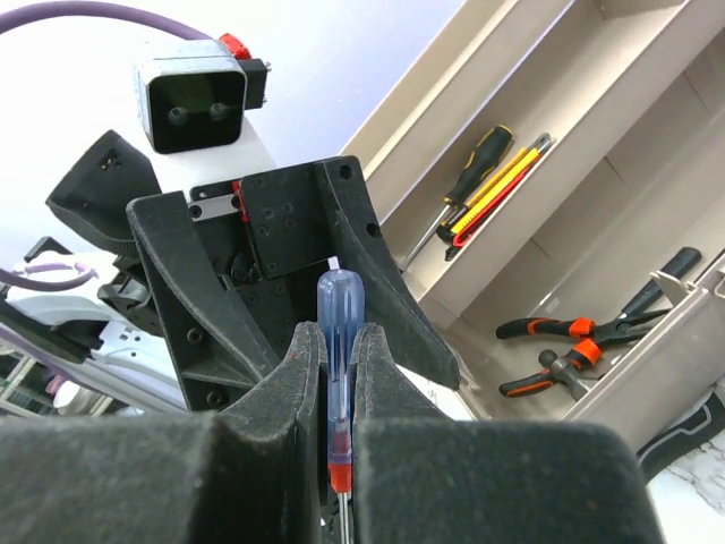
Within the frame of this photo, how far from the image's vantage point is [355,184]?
0.730 ft

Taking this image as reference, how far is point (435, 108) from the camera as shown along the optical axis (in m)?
0.44

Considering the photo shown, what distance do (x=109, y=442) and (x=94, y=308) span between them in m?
0.44

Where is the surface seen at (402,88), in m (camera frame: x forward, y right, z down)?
(0.586, 0.049, -0.245)

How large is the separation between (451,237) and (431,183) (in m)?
0.09

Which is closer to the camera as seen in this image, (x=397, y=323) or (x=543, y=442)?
(x=543, y=442)

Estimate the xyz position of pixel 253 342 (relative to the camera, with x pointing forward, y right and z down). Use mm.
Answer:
(166, -42, 25)

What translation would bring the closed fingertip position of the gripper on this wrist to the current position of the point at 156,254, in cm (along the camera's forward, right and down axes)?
(2.4, -7.5, -2.7)

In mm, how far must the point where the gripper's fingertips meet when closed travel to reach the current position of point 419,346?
52

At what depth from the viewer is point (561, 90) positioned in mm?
468

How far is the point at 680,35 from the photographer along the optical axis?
1.150 ft

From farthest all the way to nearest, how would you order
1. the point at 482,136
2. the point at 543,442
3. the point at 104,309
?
the point at 482,136 > the point at 104,309 > the point at 543,442

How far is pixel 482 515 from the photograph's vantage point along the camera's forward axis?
0.096 feet

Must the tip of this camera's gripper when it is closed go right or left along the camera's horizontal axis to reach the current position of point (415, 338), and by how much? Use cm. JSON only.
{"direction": "right", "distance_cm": 2.7}

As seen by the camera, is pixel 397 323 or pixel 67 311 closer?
pixel 397 323

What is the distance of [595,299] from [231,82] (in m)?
0.40

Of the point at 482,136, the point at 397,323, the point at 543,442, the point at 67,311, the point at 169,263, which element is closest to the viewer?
the point at 543,442

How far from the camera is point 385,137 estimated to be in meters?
0.60

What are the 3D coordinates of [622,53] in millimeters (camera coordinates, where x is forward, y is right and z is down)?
(426, 249, -214)

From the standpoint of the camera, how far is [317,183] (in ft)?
0.74

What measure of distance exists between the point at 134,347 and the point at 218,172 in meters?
0.36

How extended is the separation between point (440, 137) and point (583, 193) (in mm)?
160

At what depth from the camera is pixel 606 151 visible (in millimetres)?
373

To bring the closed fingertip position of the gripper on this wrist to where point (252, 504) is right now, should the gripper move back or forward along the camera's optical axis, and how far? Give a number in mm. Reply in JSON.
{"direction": "back", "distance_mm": 105}

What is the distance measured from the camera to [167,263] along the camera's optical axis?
174mm

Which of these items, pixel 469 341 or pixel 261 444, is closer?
pixel 261 444

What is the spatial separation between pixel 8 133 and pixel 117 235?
1.908 ft
